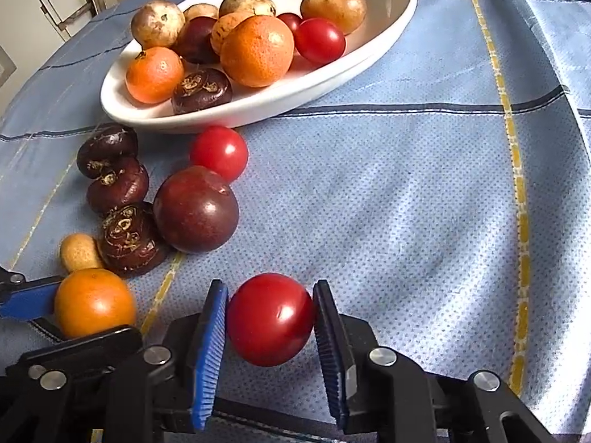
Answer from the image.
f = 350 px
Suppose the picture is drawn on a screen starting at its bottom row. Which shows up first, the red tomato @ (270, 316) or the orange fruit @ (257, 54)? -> the red tomato
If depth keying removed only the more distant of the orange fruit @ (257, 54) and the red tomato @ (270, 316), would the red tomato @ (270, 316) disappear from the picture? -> no
